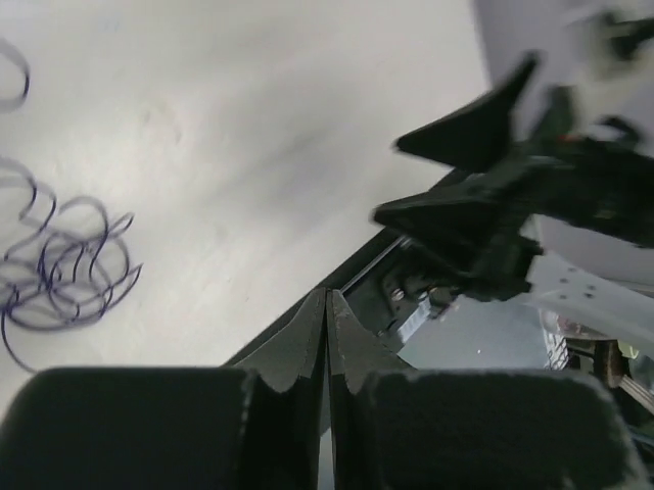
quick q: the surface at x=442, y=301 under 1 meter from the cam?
Yes

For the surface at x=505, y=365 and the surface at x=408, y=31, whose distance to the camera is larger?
I think the surface at x=505, y=365.

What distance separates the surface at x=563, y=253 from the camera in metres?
The surface at x=563, y=253 sits about 0.772 meters away.

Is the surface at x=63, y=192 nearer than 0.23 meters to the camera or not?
No

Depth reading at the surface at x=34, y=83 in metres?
It's roughly 0.281 meters from the lens.

